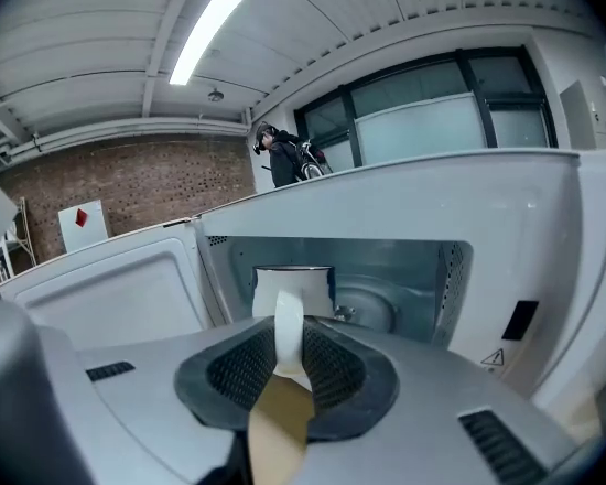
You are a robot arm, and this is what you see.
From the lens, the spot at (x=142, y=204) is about 1.8 m away.
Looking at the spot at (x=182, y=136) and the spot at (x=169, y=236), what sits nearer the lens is the spot at (x=169, y=236).
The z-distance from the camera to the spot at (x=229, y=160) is 2.8 m.
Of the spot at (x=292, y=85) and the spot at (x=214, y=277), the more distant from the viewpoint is the spot at (x=292, y=85).
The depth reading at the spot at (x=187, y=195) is 2.3 m.
